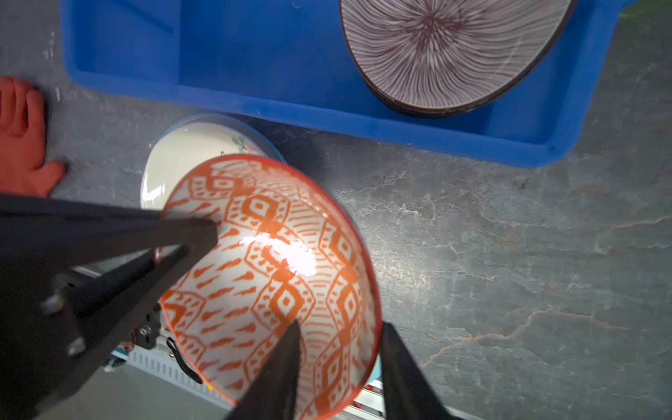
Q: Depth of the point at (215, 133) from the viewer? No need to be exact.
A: About 23 centimeters
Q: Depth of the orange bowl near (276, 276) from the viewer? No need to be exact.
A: About 16 centimeters
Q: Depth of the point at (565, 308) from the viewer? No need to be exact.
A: About 23 centimeters
